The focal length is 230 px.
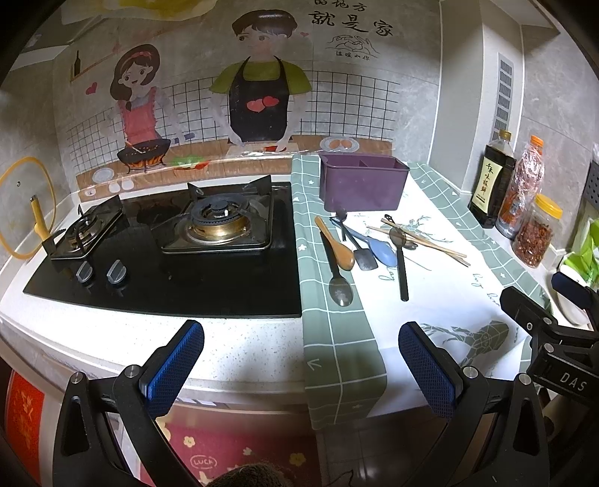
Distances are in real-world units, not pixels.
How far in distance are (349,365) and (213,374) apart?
0.146 meters

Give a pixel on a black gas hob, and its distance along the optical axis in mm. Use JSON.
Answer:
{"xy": [169, 240], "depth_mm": 364}

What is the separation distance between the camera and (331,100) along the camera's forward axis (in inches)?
20.85

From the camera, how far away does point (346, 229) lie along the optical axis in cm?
42.1

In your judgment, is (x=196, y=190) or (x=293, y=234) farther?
(x=196, y=190)

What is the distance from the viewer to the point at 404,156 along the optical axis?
642 mm

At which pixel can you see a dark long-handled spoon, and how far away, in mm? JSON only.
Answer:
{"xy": [401, 259], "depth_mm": 359}

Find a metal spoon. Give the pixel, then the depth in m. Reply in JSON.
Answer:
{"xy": [339, 285], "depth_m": 0.318}

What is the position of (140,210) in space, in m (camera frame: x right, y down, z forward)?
(-0.422, -0.112, 0.494)

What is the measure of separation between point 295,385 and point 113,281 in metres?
0.319

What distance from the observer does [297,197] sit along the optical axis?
518mm

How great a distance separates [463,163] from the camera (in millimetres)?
481

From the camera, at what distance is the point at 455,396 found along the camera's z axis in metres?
0.051

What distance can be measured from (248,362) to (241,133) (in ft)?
1.915

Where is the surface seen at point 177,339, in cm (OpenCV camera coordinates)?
(-5.2, 3.6, 8.2)

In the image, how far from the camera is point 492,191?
407 millimetres

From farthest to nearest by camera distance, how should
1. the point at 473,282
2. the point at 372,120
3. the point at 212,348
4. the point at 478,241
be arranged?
the point at 372,120, the point at 478,241, the point at 473,282, the point at 212,348

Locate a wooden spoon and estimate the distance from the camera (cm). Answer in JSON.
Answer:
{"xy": [337, 245], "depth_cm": 36.5}

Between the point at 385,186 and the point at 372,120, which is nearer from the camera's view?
the point at 385,186

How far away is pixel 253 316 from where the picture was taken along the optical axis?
0.897ft

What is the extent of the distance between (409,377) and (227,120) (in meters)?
0.689

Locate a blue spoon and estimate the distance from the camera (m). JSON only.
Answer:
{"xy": [382, 249], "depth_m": 0.366}

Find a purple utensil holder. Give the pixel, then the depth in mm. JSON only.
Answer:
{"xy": [363, 184], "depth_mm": 443}
